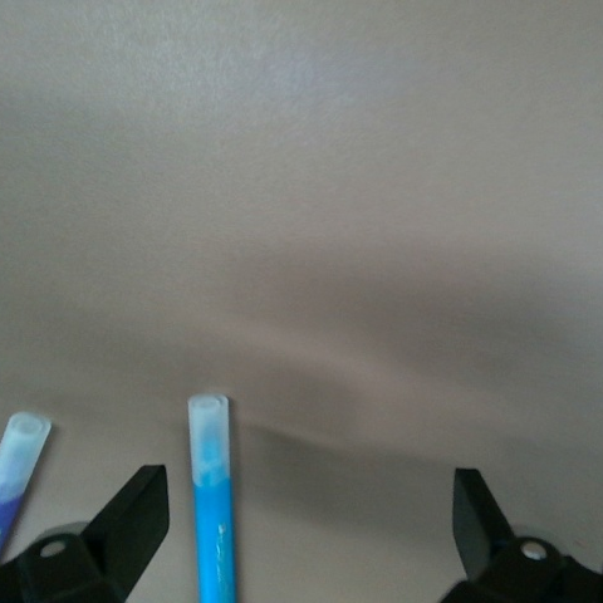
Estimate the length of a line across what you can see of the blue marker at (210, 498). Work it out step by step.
Actual size ≈ 1.5 cm
Edge pixels: (194, 499), (231, 498)
Size in pixels = sqrt((231 - 194)^2 + (499 - 498)^2) = 37 px
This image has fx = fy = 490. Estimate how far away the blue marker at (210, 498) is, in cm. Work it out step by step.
Distance = focal length * actual size / size in pixels = 490 * 1.5 / 37 = 19.9 cm
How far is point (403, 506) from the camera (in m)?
0.209
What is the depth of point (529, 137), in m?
0.170
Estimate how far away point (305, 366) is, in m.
0.195
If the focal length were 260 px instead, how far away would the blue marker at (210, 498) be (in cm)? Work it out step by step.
Distance = focal length * actual size / size in pixels = 260 * 1.5 / 37 = 10.5 cm
